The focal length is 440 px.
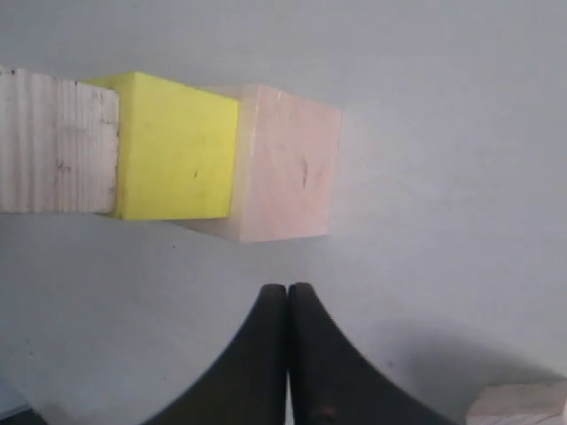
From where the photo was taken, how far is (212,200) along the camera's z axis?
0.215m

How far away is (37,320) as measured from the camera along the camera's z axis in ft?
1.805

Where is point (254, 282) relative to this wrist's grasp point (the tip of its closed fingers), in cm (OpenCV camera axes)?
(-2.2, 3.1, 20.3)

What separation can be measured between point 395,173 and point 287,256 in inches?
3.82

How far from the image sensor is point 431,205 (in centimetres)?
24.2

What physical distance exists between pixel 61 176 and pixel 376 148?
17.2 centimetres

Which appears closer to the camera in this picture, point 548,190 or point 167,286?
point 548,190

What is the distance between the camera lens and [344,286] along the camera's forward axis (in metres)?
0.276

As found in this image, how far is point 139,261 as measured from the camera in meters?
0.418

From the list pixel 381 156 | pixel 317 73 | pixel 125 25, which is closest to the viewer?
pixel 381 156

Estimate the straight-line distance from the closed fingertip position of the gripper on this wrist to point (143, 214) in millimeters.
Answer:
93

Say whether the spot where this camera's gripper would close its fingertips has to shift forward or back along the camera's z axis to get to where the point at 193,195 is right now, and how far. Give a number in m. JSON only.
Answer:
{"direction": "forward", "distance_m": 0.086}

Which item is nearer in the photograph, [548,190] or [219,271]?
[548,190]

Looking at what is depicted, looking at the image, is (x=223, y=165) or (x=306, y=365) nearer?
(x=306, y=365)

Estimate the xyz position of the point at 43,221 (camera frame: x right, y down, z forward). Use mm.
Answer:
(-294, 33, 544)

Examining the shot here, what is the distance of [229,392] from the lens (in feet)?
0.226

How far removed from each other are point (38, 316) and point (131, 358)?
0.664ft

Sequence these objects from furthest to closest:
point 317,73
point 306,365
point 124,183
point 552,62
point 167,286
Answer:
point 167,286 > point 317,73 > point 552,62 > point 124,183 > point 306,365

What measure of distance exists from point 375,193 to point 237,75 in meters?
0.149

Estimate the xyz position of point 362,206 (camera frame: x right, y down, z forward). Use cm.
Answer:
(5.0, 0.7, 26.9)

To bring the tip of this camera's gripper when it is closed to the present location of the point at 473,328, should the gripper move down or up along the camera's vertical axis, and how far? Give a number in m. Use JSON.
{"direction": "down", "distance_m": 0.035}

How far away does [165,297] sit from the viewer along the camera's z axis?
39.2 cm

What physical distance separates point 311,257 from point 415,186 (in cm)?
8.5

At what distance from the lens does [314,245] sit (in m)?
0.291

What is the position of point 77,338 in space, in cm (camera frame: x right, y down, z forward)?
(-22.6, 15.9, 48.7)

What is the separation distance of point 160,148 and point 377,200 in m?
0.134

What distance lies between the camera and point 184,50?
14.96 inches
